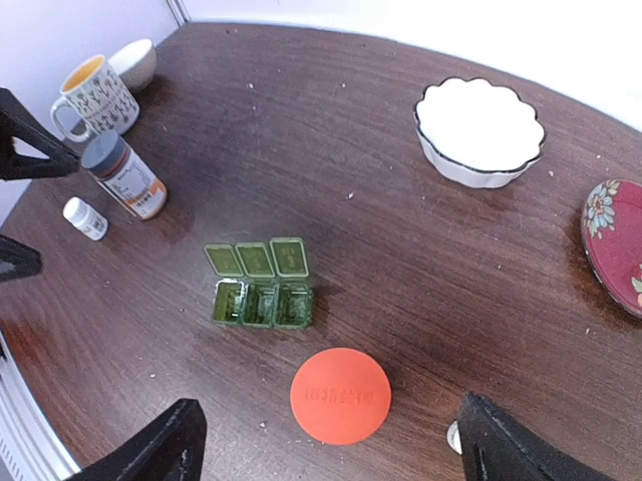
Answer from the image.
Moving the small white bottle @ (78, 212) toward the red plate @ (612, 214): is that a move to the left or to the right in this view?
Right.
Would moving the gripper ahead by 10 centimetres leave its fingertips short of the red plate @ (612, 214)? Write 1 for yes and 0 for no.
1
